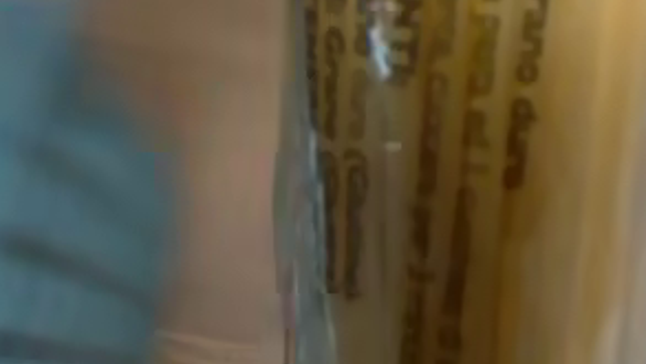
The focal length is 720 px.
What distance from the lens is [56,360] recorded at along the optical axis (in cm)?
46.3

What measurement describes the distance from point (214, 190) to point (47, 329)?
0.136 meters

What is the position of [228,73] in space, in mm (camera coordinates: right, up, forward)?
(-67, 79, 547)

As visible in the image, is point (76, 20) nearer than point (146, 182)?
No

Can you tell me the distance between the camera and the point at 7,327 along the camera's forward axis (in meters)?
0.474

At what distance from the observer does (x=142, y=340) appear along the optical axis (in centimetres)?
47.7

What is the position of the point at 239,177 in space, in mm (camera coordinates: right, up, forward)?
(-56, 3, 520)

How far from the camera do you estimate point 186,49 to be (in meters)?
0.558

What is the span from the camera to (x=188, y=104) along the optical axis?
1.783 feet

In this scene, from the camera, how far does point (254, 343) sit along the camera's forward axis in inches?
18.97

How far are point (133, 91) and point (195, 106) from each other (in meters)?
0.048

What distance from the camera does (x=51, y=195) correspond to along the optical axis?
49.7 cm

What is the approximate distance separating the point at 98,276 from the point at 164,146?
0.106 m

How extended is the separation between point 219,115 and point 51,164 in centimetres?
11.4

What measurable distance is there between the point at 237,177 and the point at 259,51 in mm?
99

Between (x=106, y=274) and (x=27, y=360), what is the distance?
0.221ft

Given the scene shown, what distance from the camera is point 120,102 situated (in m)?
0.550

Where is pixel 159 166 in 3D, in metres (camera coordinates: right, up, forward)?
(-0.111, 0.010, 0.527)

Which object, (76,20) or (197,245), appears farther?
(76,20)

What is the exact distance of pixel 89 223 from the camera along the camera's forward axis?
19.23 inches
